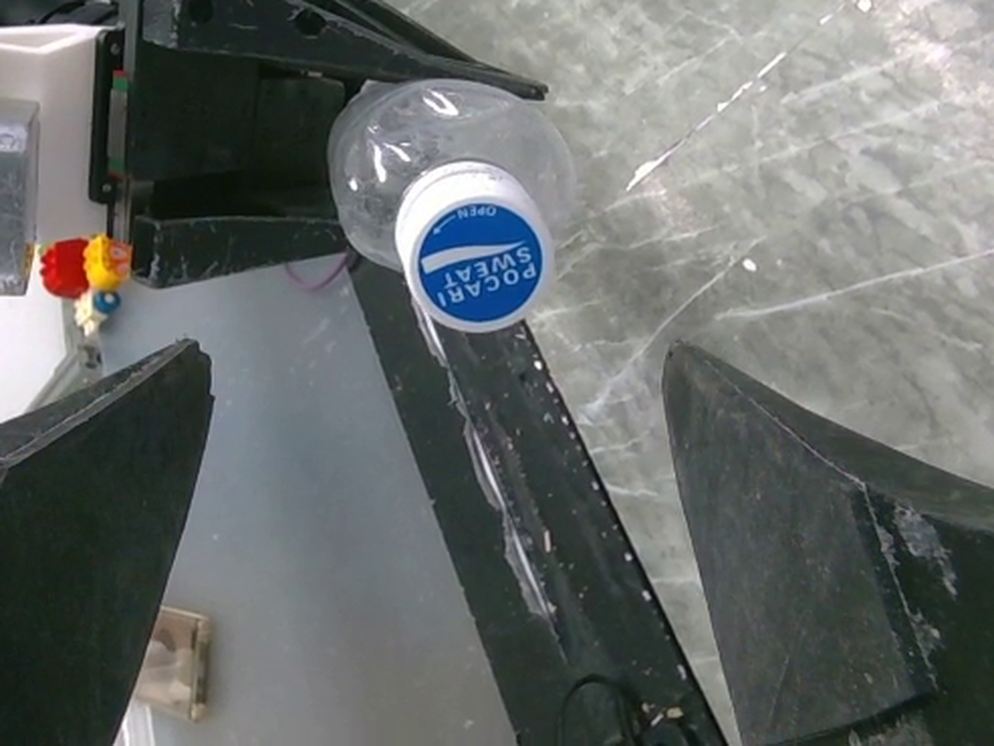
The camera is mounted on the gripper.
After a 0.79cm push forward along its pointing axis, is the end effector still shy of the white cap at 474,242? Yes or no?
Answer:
Yes.
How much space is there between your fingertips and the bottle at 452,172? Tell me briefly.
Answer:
Looks like 3.8cm.
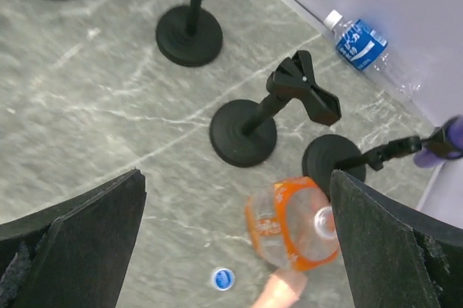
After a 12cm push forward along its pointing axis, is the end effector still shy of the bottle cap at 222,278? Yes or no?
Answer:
No.
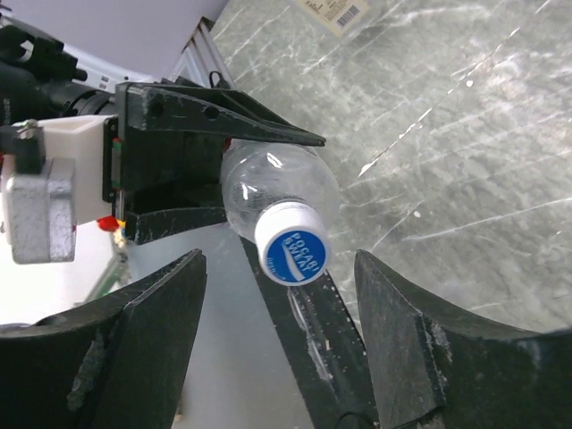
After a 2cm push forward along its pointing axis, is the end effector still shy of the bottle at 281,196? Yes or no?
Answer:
Yes.
